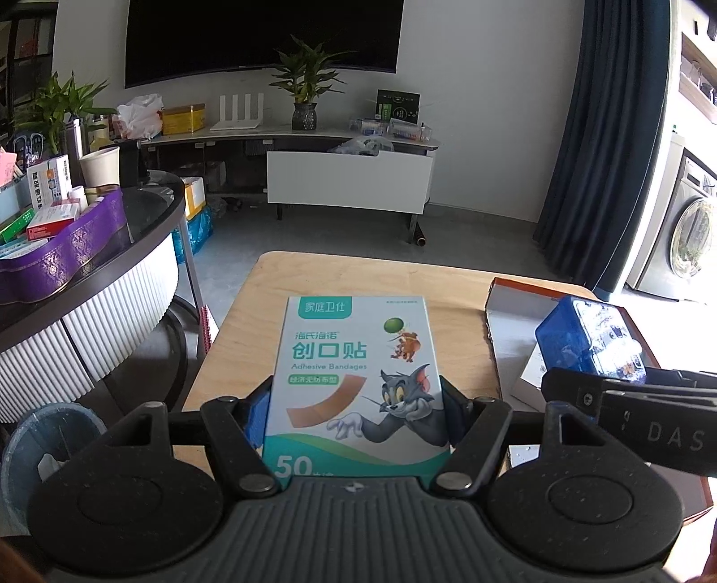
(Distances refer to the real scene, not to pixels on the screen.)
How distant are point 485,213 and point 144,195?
157.4 cm

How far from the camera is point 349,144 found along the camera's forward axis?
1108 mm

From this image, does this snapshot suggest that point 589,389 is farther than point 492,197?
No

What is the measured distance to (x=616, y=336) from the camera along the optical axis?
129mm

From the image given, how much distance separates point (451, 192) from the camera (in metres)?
1.586

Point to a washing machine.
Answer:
(690, 233)

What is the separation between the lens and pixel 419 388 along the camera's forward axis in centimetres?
12.4

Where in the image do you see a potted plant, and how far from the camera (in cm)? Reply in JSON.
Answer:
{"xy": [305, 112], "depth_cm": 118.0}

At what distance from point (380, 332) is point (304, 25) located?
1508 millimetres

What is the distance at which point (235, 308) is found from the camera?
1.230 feet

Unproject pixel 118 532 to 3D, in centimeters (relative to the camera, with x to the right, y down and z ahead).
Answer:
(-4.2, 3.9, 3.7)

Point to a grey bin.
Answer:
(49,444)

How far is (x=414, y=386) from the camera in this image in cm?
12.4

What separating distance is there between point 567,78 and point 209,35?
5.573 ft

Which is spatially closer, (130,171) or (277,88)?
(130,171)

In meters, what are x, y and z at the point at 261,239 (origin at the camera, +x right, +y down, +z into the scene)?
(-0.394, -0.277, 1.320)

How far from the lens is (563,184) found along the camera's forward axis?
4.239 feet

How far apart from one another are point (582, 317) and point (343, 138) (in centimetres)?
118.4

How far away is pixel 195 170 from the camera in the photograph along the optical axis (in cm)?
121.3

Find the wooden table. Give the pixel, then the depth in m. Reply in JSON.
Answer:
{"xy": [359, 278], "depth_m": 0.449}

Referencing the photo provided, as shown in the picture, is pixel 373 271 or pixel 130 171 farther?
pixel 130 171
